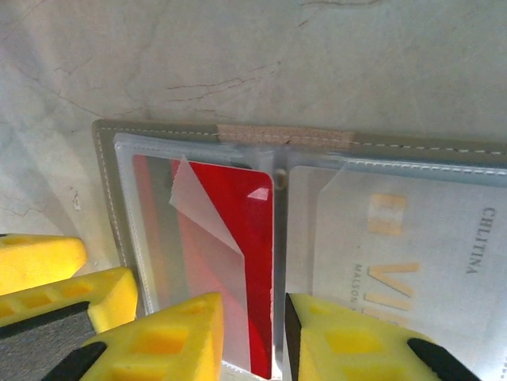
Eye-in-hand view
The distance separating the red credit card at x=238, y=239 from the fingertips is 1 inch.
